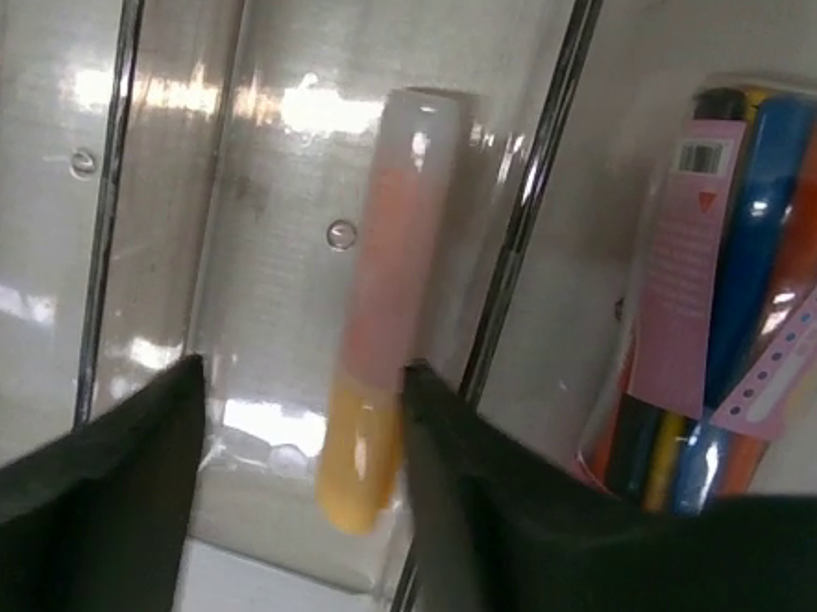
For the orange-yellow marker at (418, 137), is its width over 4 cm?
no
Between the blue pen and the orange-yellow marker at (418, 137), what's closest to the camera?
the blue pen
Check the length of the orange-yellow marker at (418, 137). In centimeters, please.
approx. 10.9 cm
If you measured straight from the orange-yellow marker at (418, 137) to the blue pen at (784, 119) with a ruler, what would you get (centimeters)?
approx. 7.0 cm
